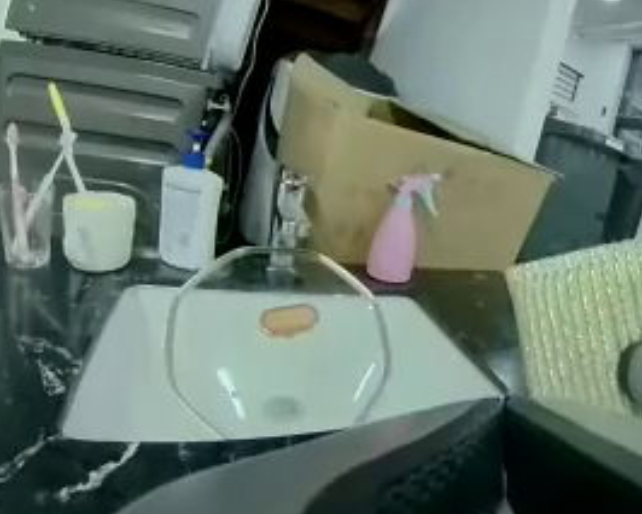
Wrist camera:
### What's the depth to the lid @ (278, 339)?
524 millimeters

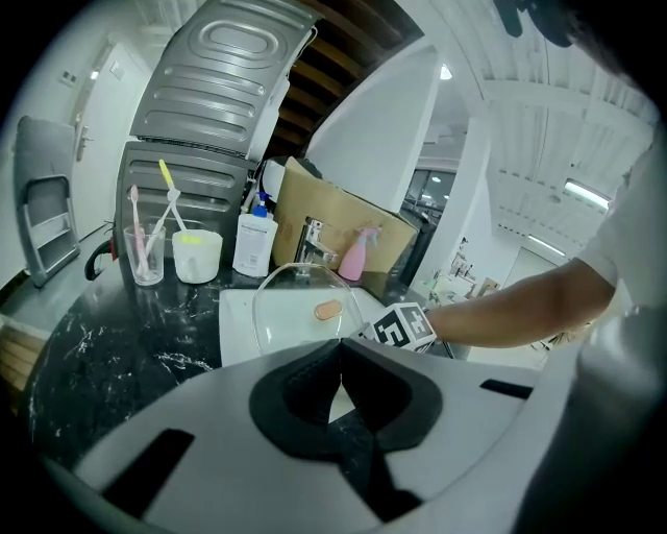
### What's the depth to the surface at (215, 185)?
458 millimeters

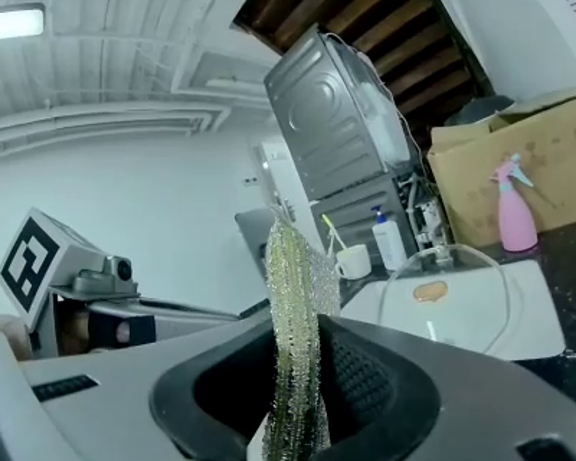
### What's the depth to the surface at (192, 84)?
1745 millimeters

